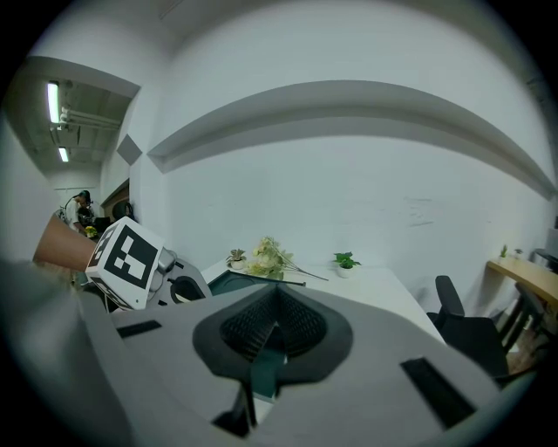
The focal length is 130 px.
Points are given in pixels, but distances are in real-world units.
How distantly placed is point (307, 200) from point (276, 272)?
31.5 centimetres

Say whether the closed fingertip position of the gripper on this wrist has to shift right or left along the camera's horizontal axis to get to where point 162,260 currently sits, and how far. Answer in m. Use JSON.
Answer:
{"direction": "left", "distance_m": 0.138}

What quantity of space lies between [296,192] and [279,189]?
0.258ft

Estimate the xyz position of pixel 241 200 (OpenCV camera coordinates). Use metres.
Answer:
(-0.193, -0.108, 0.632)

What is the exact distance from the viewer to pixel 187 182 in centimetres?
73.6

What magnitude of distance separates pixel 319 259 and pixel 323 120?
612 millimetres

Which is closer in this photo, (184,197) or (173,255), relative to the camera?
(173,255)

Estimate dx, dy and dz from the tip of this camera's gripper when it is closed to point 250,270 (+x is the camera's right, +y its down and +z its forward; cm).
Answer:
(-10.5, 12.9, 37.0)

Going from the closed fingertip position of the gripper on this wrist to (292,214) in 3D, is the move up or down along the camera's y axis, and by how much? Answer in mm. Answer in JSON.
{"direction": "up", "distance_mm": 87}

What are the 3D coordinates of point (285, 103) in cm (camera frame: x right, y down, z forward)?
(2.3, -50.6, 44.8)

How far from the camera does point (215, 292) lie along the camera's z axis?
0.290 m

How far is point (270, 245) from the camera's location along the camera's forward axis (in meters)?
0.548

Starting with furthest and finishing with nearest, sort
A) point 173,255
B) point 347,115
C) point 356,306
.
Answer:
point 347,115, point 173,255, point 356,306

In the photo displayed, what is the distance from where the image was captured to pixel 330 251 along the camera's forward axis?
1.772 feet

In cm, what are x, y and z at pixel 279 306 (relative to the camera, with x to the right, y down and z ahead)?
(-0.1, 6.9, 9.8)

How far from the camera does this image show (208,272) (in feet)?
1.633

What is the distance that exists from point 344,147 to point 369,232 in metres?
0.365

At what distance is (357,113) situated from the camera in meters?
0.419

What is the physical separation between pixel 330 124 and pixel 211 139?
2.116ft

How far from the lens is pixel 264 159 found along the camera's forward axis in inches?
22.41

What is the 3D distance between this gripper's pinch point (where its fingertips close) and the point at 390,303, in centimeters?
40.5

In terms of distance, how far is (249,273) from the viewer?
47.8cm

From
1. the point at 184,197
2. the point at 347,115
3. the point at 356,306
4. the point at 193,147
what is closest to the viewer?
the point at 356,306

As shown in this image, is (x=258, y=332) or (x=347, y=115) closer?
(x=258, y=332)

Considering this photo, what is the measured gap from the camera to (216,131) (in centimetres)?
62.5

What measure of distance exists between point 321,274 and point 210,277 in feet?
1.440

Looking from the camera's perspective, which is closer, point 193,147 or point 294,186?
point 294,186
